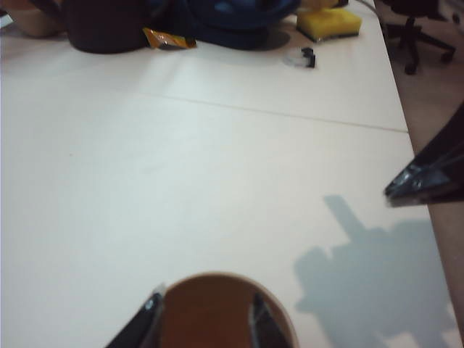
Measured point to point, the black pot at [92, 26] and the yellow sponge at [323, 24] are 40.2 cm apart.
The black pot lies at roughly 53.6 cm from the camera.
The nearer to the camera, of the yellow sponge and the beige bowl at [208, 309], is the beige bowl.
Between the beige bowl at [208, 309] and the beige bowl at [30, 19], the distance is 62.4 cm.
